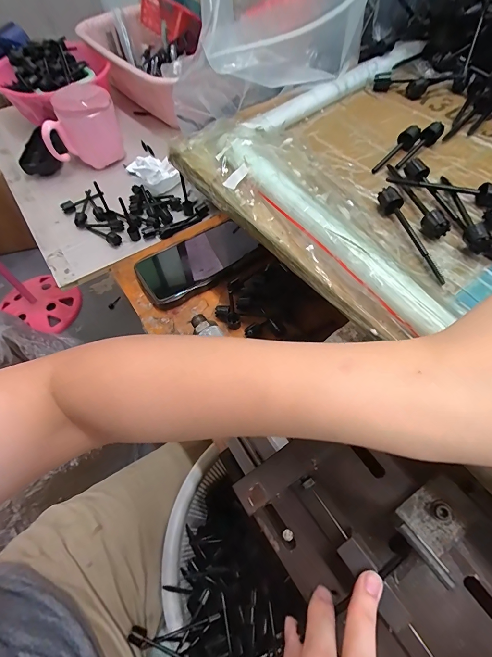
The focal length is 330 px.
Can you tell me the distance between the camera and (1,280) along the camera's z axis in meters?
1.343

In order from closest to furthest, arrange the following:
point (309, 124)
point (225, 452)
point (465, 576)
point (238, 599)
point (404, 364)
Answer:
point (404, 364) < point (465, 576) < point (225, 452) < point (309, 124) < point (238, 599)

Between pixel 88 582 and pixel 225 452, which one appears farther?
pixel 88 582

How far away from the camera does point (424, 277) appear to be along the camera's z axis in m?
0.224

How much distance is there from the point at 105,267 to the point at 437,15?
48.1cm

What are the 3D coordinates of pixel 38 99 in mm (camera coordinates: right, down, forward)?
(-319, -352, 505)

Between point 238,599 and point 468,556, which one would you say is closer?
point 468,556

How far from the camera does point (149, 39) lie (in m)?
0.663

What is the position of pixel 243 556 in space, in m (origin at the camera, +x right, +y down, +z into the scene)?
(-0.003, 0.277, 0.398)

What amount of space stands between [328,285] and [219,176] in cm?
14.3

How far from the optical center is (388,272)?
0.677 feet

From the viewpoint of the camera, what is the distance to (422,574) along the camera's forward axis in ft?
0.718

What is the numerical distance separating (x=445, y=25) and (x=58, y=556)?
0.705m

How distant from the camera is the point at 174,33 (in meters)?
0.550

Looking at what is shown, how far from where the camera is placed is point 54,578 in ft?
1.137

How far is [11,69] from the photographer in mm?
546

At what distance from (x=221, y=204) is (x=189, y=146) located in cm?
7.6

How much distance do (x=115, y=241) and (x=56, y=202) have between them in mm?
124

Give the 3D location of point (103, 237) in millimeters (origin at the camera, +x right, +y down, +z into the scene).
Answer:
(-192, -123, 442)

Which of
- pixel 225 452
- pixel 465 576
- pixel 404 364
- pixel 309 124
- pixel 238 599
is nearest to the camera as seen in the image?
pixel 404 364

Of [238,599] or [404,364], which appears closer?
[404,364]

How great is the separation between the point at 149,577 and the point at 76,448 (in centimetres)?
29.1

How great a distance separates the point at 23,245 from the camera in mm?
1454
